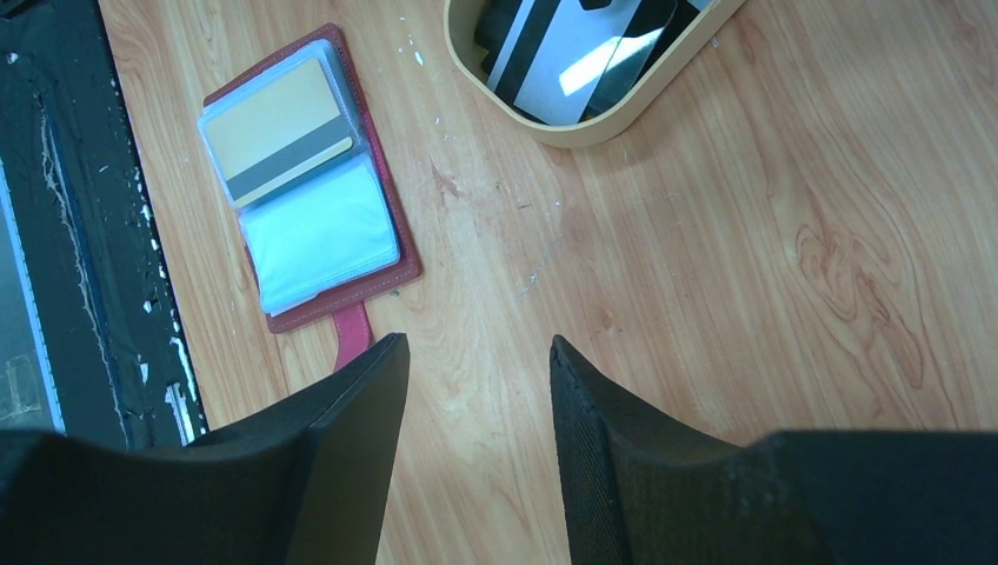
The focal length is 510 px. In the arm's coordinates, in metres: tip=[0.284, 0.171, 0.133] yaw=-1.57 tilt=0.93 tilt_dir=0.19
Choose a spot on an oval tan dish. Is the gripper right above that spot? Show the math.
Oval tan dish: at (600, 128)
Where the gripper would land: (540, 326)
Gap right in the picture ≈ 0.032 m
Gap up in the picture ≈ 0.090 m
Picture right, in the arm's axes = (cos(yaw), sin(yaw)) = (cos(-1.57), sin(-1.57)) = (0.001, -1.000)
Picture up, in the arm's axes = (-sin(yaw), cos(yaw)) = (1.000, 0.001)
Move = gap right * picture right + gap up * picture up = 0.032 * (0.001, -1.000) + 0.090 * (1.000, 0.001) = (0.090, -0.032) m
New position = tip + move = (0.284, 0.171) + (0.090, -0.032) = (0.374, 0.139) m
Length of the move = sqrt(0.090^2 + (-0.032)^2) = 0.096 m
Lined up (within 0.02 m)? 0.096 >= 0.02, so no
